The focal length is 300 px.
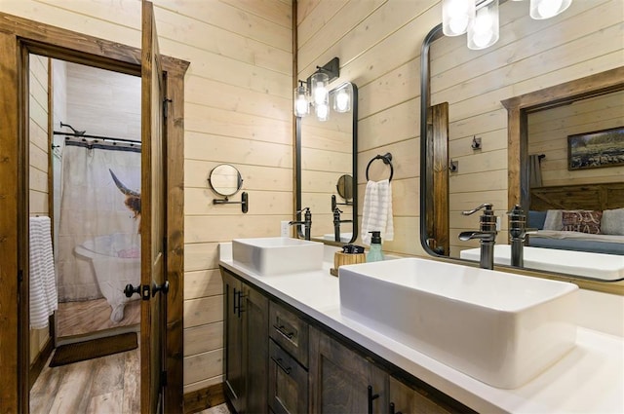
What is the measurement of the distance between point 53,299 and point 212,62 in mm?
1985

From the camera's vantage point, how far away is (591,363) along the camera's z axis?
631 millimetres

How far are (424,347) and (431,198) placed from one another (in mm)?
738

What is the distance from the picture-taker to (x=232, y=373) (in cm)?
175

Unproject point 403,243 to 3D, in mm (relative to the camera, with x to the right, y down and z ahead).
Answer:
(421, 167, 1378)

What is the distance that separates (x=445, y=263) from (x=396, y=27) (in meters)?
1.11

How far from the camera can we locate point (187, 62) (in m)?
1.82

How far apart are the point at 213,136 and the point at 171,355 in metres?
1.35

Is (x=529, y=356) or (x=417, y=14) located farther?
(x=417, y=14)

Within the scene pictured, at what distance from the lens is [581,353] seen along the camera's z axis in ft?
2.22

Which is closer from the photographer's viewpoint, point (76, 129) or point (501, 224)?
point (501, 224)

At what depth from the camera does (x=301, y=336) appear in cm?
104

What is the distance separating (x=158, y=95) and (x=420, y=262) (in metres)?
1.43

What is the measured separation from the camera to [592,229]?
2.74ft

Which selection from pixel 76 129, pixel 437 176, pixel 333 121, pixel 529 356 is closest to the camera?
pixel 529 356

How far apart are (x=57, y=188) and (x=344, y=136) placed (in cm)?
264

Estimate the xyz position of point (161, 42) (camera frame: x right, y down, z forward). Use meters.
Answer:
(-0.89, -0.98, 1.77)

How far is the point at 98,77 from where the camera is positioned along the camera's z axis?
2.90 meters

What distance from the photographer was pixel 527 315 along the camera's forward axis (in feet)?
1.73

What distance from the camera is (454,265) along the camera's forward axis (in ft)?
3.29

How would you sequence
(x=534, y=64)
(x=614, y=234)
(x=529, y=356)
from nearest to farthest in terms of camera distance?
1. (x=529, y=356)
2. (x=614, y=234)
3. (x=534, y=64)

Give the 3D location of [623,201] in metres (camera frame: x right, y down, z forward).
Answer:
(0.81, -0.02, 0.78)

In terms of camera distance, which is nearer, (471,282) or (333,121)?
(471,282)
